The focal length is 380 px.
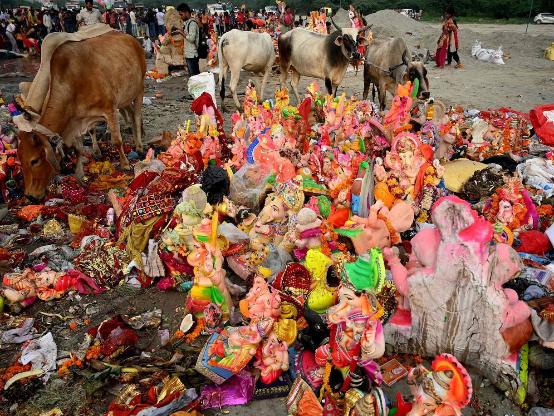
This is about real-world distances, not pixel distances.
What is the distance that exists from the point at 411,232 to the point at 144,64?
6.81 meters

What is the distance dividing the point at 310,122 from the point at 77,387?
5.50 m

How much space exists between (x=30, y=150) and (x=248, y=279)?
13.6 ft

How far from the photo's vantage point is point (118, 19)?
81.6ft

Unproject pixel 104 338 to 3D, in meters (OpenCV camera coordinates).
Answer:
(-1.63, 1.24, 3.57)

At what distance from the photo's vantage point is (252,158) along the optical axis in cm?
517

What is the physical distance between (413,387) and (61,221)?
5252mm

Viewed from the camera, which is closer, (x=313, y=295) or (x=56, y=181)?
(x=313, y=295)

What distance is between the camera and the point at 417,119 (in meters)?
5.86

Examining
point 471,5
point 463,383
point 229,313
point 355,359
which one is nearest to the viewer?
point 463,383

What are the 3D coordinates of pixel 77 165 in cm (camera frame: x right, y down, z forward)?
(-353, -76, 666)

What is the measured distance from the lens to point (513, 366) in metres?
2.86

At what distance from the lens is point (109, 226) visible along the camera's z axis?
16.5ft

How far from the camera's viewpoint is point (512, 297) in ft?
9.27

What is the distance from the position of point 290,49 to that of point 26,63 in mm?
13999

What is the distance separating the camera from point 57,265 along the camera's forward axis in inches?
180

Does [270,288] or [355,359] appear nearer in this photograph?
[355,359]

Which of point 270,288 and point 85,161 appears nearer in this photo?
point 270,288

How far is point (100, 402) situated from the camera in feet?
9.97

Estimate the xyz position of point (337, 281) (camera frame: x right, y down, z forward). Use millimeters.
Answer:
(584, 710, 3679)

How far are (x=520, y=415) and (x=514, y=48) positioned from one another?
17654 millimetres

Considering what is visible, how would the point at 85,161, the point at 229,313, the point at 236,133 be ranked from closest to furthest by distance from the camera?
the point at 229,313 < the point at 236,133 < the point at 85,161

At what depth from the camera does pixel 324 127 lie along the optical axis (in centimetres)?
571
